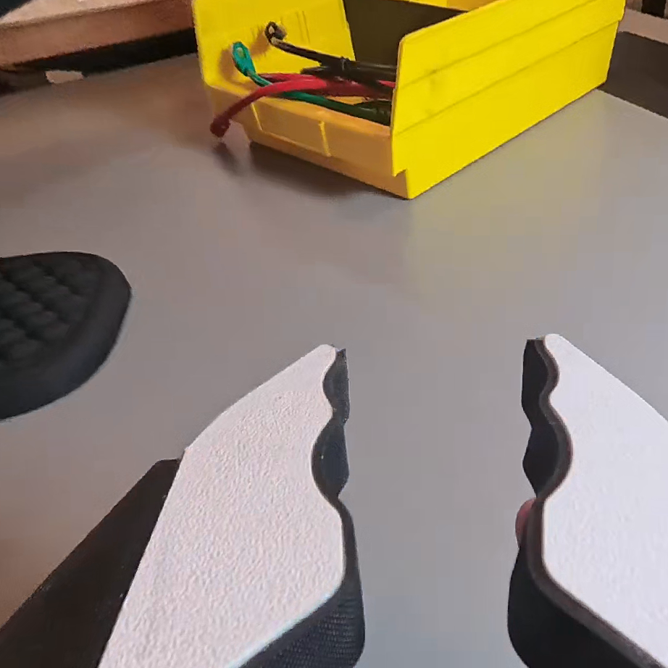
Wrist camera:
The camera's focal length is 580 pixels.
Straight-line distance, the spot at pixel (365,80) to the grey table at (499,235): 0.15 meters.
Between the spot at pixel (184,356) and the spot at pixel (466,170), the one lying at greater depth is the spot at pixel (466,170).
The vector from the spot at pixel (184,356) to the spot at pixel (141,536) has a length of 0.24 meters.
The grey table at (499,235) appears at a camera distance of 0.36 meters.
